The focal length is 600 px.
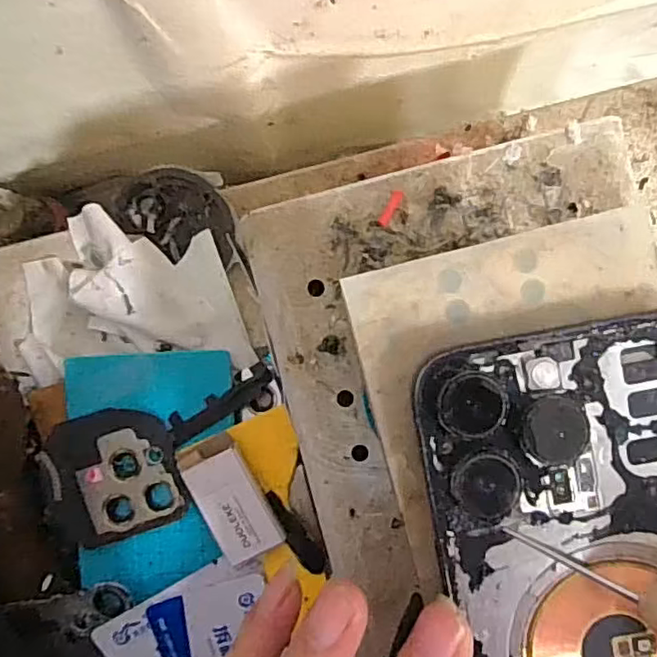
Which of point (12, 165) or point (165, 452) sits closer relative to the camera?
point (165, 452)

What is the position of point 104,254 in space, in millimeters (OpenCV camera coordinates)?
(-99, -32, 283)

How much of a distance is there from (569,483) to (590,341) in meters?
0.035

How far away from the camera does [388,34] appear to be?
30.0cm

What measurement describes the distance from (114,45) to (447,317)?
7.98 inches

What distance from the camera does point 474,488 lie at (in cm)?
14.0

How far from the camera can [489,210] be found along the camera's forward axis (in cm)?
20.1

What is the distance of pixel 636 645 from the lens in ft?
0.454

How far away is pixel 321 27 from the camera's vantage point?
28.6 centimetres

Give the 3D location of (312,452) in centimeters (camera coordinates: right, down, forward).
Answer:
(-0.4, 4.4, 20.9)

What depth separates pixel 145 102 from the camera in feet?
1.035

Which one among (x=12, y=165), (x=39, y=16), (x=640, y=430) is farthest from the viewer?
(x=12, y=165)

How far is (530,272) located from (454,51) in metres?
0.228

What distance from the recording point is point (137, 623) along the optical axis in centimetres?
26.7

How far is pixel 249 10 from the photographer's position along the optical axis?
0.262m

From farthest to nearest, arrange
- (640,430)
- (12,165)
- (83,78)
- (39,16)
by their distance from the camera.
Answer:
(12,165), (83,78), (39,16), (640,430)

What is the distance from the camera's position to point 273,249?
0.209 meters

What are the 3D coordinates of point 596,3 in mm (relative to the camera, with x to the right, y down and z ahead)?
(140, -166, 306)

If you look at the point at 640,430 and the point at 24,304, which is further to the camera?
the point at 24,304

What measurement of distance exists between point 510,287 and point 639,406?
42 mm
